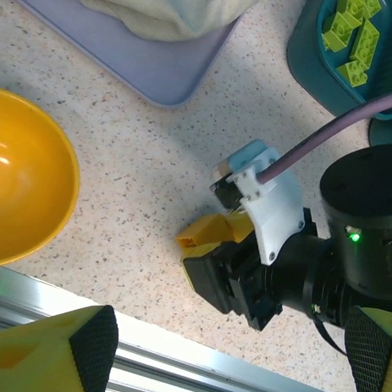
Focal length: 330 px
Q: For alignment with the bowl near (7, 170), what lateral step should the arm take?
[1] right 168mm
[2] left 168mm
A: [2]
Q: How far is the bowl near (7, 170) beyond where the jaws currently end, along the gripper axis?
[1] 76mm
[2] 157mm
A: [2]
